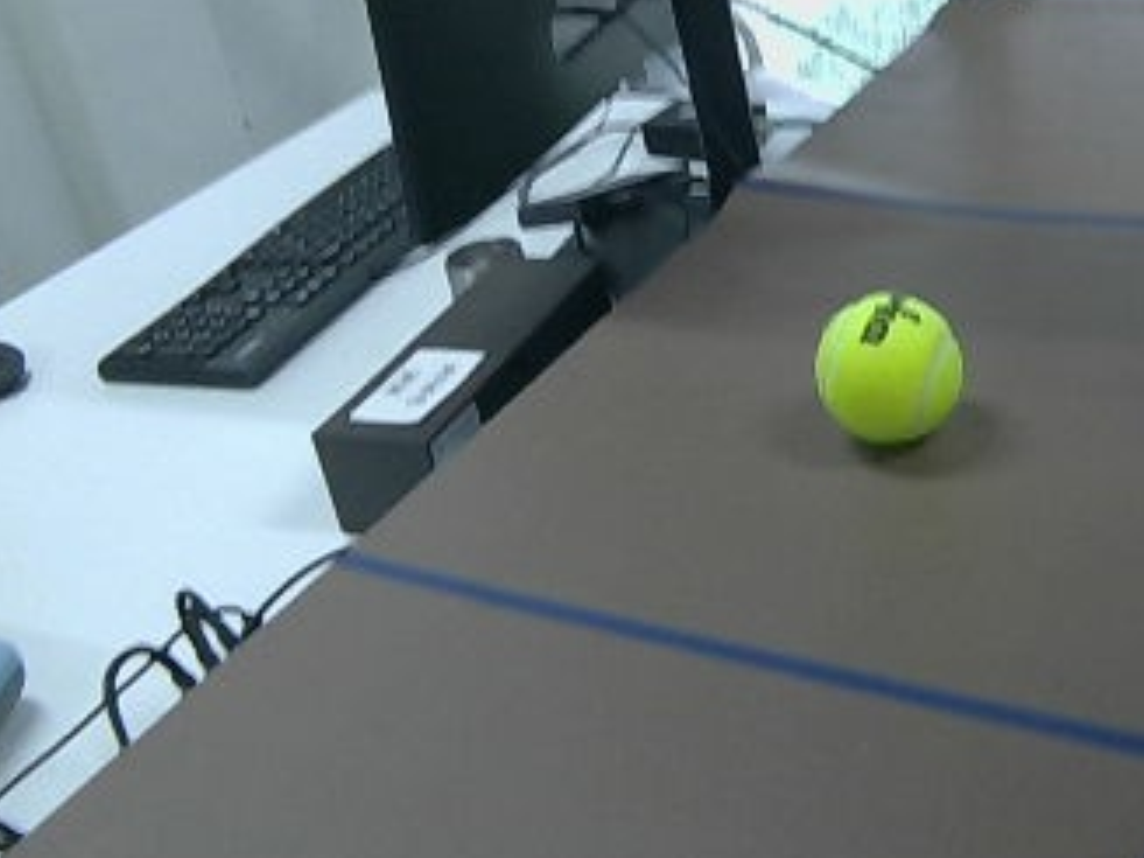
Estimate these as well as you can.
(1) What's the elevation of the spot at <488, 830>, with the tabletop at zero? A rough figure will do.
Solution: Approx. 0cm
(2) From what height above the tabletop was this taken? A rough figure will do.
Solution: Approx. 41cm
